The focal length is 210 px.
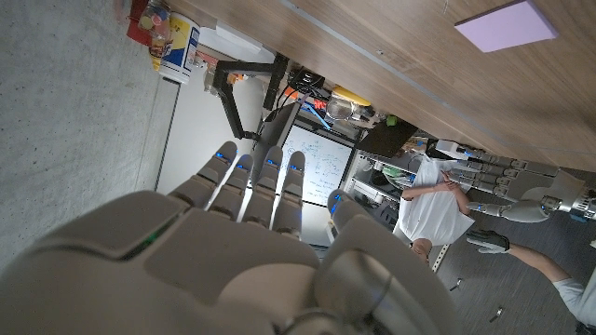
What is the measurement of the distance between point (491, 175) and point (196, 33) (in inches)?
40.60

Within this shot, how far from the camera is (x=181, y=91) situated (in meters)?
2.094

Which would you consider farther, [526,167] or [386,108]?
[386,108]

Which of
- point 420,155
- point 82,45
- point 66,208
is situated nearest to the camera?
point 82,45

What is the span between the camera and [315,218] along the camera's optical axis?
296.5cm

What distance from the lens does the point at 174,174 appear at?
2253mm

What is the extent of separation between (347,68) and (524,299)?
2156mm

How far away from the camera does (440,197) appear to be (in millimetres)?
1804

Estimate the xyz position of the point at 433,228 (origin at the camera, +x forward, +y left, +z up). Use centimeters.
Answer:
(182.7, -123.6, -45.9)

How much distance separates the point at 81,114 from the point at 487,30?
3.283ft

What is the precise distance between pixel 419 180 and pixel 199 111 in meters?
2.296

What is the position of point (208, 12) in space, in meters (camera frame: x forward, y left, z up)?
(0.544, 0.226, 0.390)

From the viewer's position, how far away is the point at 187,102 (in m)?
2.140

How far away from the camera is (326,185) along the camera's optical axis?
2.628 meters

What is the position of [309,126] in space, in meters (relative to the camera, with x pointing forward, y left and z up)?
(2.353, -0.180, 0.489)

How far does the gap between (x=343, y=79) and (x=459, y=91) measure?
1.015 ft

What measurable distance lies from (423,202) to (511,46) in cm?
183.6

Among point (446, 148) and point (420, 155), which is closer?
point (446, 148)

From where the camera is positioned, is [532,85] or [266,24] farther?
[266,24]

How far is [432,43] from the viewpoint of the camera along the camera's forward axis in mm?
346

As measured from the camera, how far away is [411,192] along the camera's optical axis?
1897 millimetres

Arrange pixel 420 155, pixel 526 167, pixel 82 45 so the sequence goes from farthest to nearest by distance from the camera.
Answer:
pixel 420 155 → pixel 82 45 → pixel 526 167

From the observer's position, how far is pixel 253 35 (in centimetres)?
58.4
